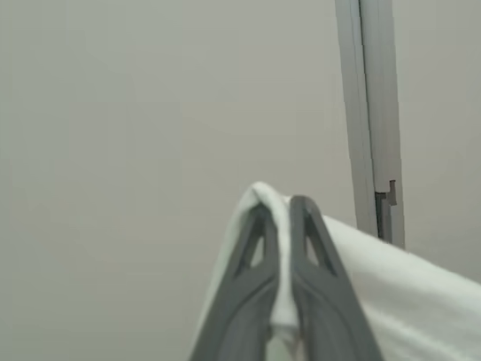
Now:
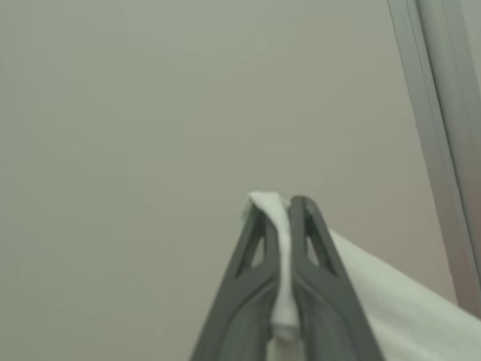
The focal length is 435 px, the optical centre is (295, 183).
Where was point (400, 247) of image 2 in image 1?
[298, 109]
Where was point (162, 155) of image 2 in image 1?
[104, 18]
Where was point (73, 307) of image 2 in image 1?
[34, 137]
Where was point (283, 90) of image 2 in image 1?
out of view
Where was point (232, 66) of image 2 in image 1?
out of view
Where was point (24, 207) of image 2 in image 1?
out of view
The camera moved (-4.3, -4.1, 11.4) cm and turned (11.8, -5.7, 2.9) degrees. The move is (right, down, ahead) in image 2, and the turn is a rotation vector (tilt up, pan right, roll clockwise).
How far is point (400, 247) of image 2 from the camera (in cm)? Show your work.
In image 1: (298, 109)
Lens distortion: small
Without the rotation = (298, 109) rotated by (-11.8, 5.7, -2.9) degrees = (340, 198)
Parallax in x = 340 − 400 = -60 px
Pixels from centre = 340 − 295 = 45 px
Depth = (focal length × move right − pixels from centre × move ahead) ÷ parallax = (435 × (-4.3) − 45 × 11.4) ÷ (-60) = (-1870.5 − 513) ÷ (-60) = -2383.5 ÷ (-60) = 39.7 cm
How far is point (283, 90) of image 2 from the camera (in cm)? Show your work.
In image 1: out of view, so can't triangulate
Estimated depth ≈ 37.1 cm
